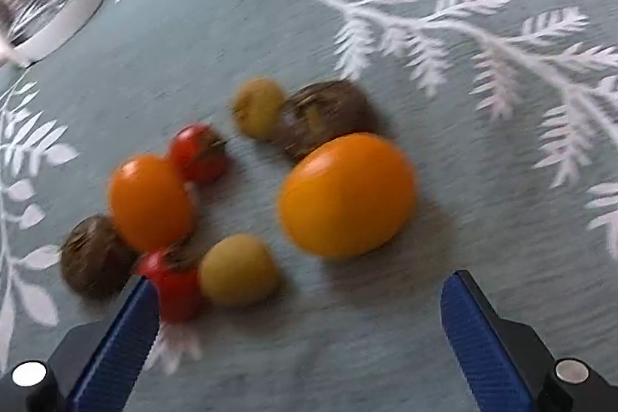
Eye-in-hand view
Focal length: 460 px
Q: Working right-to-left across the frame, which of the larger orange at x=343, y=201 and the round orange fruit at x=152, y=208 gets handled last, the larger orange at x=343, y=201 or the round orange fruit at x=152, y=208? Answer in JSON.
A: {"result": "the round orange fruit"}
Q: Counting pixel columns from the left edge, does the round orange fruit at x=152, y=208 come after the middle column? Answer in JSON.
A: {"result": "no"}
